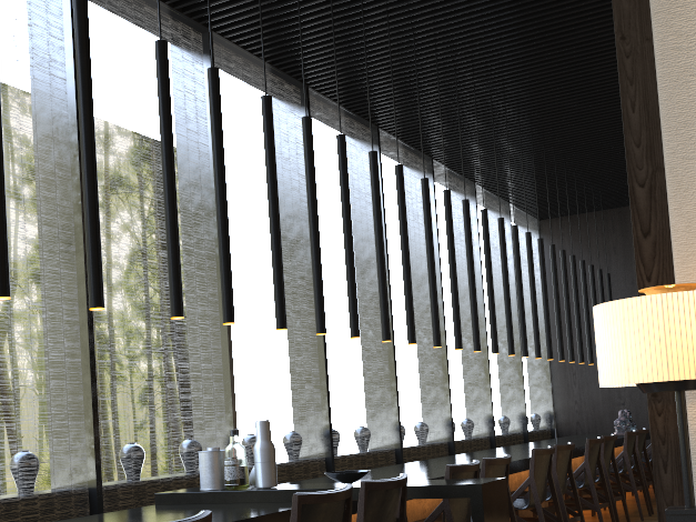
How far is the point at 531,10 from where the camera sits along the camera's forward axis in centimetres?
745

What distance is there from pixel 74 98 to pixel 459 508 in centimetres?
318

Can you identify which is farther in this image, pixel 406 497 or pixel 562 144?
pixel 562 144

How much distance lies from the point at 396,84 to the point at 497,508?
5.07 meters

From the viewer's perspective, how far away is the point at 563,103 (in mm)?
9716

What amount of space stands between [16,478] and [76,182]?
1732 millimetres

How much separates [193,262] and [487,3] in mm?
2769

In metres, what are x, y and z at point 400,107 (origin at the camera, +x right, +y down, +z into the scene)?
(0.47, -1.41, 9.41)

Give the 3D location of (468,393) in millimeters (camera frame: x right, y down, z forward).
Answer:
(1420, 1562, 11606)

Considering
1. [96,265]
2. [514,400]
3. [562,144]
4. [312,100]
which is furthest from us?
[514,400]

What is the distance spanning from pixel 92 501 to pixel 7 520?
635mm

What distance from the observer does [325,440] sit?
26.5 feet

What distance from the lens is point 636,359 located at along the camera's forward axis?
7.92ft

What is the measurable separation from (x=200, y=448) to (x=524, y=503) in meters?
2.21

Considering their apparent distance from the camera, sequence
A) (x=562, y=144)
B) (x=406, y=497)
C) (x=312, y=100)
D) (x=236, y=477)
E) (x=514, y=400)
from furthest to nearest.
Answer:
(x=514, y=400) > (x=562, y=144) > (x=312, y=100) > (x=236, y=477) > (x=406, y=497)

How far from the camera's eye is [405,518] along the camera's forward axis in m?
4.31

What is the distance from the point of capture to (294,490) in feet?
15.3

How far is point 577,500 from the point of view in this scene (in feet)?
23.3

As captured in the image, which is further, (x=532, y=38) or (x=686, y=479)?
(x=532, y=38)

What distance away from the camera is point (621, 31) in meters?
2.99

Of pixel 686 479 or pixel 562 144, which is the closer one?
pixel 686 479

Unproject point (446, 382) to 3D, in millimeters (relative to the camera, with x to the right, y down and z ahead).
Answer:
(1085, 1339, 10848)

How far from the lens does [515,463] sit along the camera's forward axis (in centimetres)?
740
